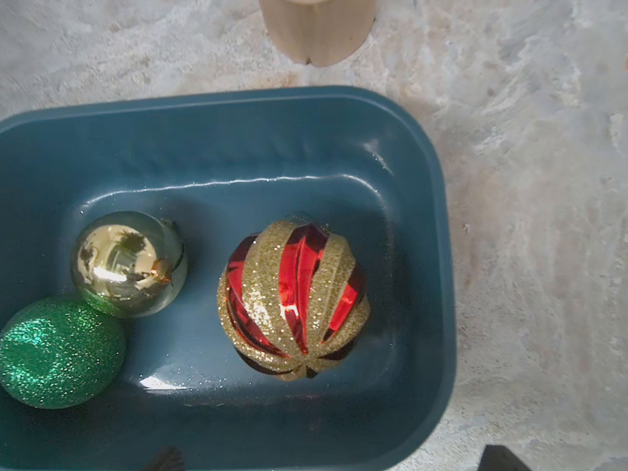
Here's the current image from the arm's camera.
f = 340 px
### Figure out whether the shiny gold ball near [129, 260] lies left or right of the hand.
left

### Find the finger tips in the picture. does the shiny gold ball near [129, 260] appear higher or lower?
higher

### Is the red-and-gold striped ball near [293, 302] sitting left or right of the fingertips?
left

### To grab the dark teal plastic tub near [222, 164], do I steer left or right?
left

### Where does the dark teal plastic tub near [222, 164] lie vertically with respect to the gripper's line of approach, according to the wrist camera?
4.6 cm up

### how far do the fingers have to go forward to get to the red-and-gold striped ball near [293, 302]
about 6.3 cm

